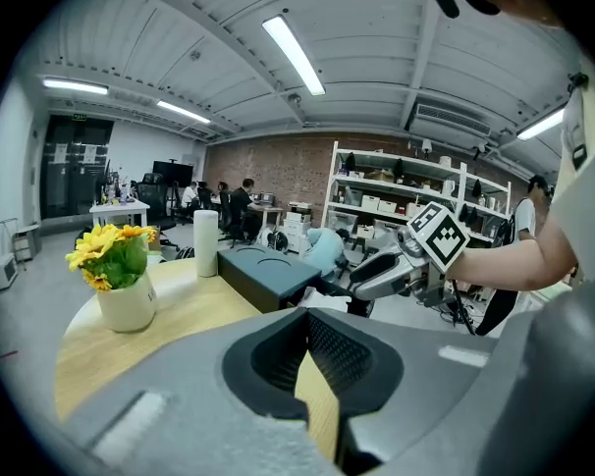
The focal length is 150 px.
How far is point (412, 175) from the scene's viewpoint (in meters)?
2.088

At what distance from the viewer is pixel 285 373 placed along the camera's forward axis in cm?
7.0

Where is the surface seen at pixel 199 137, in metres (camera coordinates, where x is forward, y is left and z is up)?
(3.774, 3.190, 3.212)

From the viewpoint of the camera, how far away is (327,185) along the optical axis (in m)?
2.862

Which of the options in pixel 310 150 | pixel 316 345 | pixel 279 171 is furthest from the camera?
pixel 279 171

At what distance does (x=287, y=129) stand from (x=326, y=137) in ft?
3.210

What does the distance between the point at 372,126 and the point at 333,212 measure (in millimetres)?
1932

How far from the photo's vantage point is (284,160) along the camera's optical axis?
3197 mm

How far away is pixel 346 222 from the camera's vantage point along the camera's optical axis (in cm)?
230.8

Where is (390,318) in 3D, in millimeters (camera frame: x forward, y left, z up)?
(1273, -953, -845)

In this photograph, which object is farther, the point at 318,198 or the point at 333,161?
the point at 318,198

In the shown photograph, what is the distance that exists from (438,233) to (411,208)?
7.616ft

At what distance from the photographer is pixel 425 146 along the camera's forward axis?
1563mm

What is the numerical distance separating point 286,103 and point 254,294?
10.427 ft

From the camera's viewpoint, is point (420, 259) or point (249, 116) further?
point (249, 116)

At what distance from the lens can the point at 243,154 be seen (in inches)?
144.92

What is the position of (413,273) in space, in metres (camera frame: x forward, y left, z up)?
(0.177, -0.167, -0.052)

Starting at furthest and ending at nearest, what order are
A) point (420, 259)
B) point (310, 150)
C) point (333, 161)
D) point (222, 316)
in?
point (310, 150) → point (333, 161) → point (222, 316) → point (420, 259)

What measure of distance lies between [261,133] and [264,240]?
2.804 metres

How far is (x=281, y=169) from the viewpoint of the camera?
3.247 meters

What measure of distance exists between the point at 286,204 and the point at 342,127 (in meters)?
2.043

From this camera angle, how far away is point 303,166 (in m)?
3.016

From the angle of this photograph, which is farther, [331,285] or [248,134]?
[248,134]
